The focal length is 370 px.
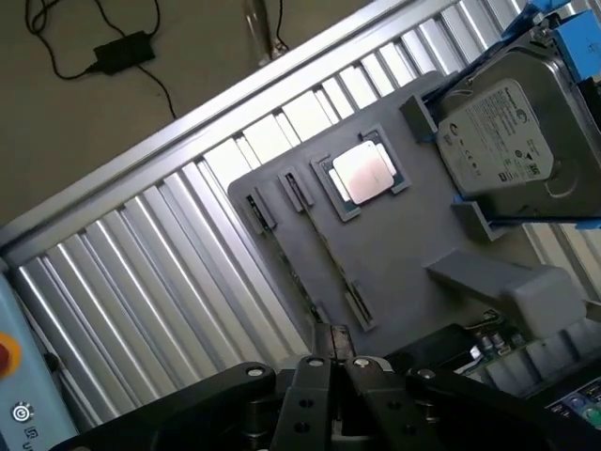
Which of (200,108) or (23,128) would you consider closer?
(200,108)

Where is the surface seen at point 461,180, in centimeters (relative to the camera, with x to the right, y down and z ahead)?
(13.0, -3.9, 29.6)

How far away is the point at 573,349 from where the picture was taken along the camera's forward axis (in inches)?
12.97

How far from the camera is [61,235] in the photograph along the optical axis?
32.1 centimetres

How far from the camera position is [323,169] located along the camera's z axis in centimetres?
30.3

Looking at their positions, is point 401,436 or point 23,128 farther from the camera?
point 23,128

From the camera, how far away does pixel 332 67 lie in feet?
1.040

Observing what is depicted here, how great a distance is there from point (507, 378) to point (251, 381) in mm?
321

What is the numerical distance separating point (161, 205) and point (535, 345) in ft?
1.167

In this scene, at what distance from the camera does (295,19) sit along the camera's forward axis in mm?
1153

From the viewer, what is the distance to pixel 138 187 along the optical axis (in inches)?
12.62

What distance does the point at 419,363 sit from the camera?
25.9cm

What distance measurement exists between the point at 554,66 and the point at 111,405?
1.317 feet

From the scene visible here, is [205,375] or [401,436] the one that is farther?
[205,375]

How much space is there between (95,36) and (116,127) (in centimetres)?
29.2

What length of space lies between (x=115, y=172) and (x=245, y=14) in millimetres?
1026

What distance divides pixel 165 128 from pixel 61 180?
1.065 meters

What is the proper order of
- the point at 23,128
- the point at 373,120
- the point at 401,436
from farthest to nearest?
the point at 23,128 > the point at 373,120 > the point at 401,436

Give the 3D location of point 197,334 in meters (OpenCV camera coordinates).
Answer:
(-0.090, 0.092, 0.326)

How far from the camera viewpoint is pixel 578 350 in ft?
1.081

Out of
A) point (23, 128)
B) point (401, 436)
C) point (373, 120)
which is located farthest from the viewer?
point (23, 128)

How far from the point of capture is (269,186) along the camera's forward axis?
0.313m

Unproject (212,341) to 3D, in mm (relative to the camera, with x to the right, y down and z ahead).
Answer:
(-77, 99, 326)
